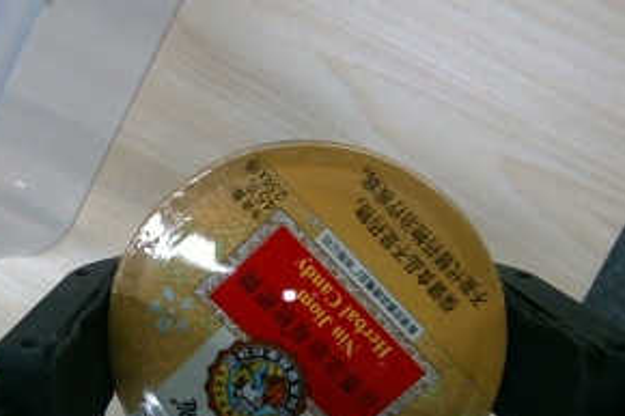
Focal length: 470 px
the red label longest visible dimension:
3 centimeters.
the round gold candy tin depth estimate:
8 centimeters.
